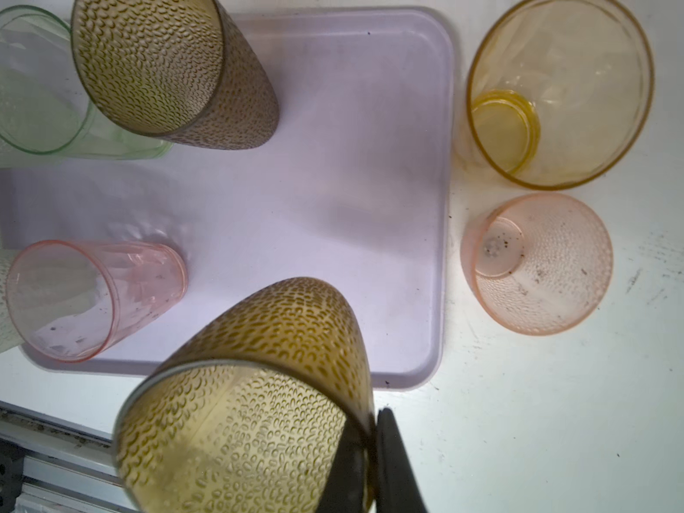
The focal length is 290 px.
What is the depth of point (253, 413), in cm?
11.7
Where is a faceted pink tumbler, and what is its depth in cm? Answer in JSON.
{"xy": [60, 311], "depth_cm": 20.9}
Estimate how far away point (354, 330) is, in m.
0.114
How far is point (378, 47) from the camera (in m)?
0.217
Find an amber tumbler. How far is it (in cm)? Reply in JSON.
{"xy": [231, 427], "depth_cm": 11.0}
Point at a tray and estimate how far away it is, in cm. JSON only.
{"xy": [326, 204], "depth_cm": 23.6}
